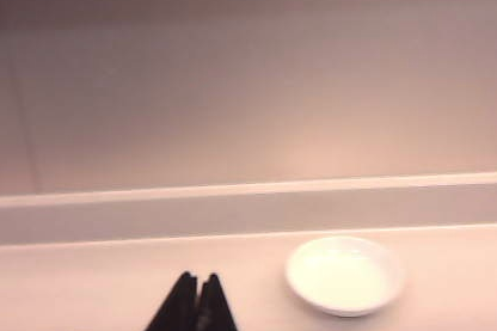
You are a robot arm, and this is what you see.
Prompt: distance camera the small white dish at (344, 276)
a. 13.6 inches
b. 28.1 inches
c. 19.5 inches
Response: c.

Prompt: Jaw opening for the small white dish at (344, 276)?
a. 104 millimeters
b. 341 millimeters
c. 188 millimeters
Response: a.

